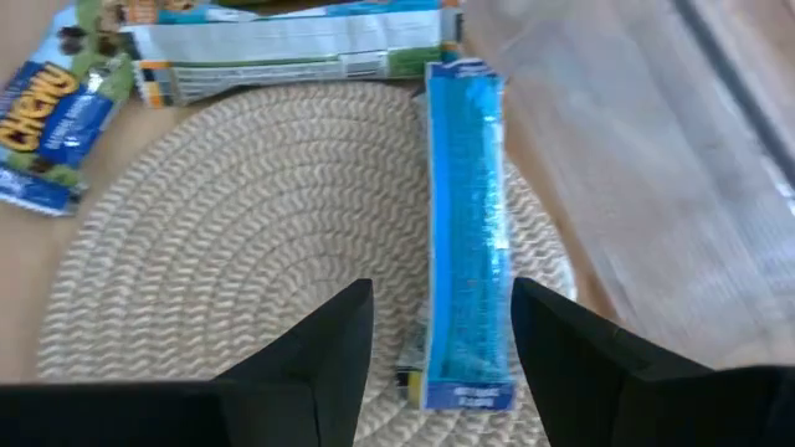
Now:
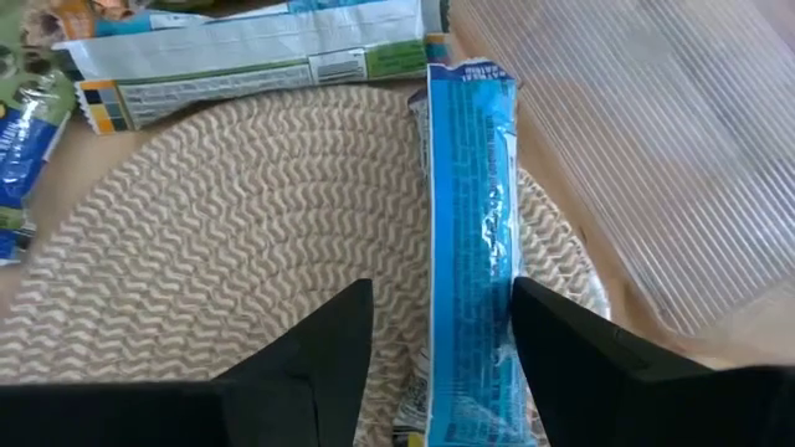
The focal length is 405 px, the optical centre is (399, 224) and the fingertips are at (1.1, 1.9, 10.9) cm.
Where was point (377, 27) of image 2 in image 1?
[400, 34]
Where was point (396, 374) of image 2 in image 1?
[390, 329]
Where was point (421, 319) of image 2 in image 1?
[414, 286]
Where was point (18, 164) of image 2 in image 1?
[80, 131]
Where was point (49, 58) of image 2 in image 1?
[116, 43]
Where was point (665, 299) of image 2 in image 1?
[620, 285]
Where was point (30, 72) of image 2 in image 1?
[100, 54]
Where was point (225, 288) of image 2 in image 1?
[249, 248]
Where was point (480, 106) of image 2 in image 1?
[472, 99]
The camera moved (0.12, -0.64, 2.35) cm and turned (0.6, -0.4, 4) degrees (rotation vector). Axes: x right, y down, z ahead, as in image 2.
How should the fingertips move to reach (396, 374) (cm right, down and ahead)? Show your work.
Match in image 1: (390, 329)
Lens distortion: small
Without the rotation = (390, 329) rotated by (-0.6, 0.4, -4) degrees = (400, 334)
Parallax in y = 334 − 374 = -40 px
Pixels from centre = 334 − 224 = 110 px
Depth = (focal length × move down − pixels from centre × move ahead) / parallax = (405 × (-0.64) − 110 × 2.35) / (-40) = (-259.2 − 258.5) / (-40) = -517.7 / (-40) = 12.9 cm
Right of the camera = (x − centre x) × depth / focal length = (396 − 399) × 12.9 / 405 = -0.1 cm
Down from the camera = (y − centre y) × depth / focal length = (374 − 224) × 12.9 / 405 = 4.8 cm
Offset = (right, down, depth) − fingertips = (-0.1, 4.8, 12.9) − (1.1, 1.9, 10.9) = (-1.2, 2.9, 2.0) cm
Between the fingers? no
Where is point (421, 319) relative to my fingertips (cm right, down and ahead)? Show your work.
Match in image 1: (414, 286)
Lens distortion: small
Without the rotation = (414, 286) rotated by (-0.6, 0.4, -4) degrees = (421, 289)
Parallax in y = 289 − 319 = -30 px
Pixels from centre = 289 − 224 = 65 px
Depth = (focal length × move down − pixels from centre × move ahead) / parallax = (405 × (-0.64) − 65 × 2.35) / (-30) = (-259.2 − 152.75) / (-30) = -411.95 / (-30) = 13.7 cm
Right of the camera = (x − centre x) × depth / focal length = (421 − 399) × 13.7 / 405 = 0.7 cm
Down from the camera = (y − centre y) × depth / focal length = (319 − 224) × 13.7 / 405 = 3.2 cm
Offset = (right, down, depth) − fingertips = (0.7, 3.2, 13.7) − (1.1, 1.9, 10.9) = (-0.4, 1.3, 2.8) cm
Between the fingers? no
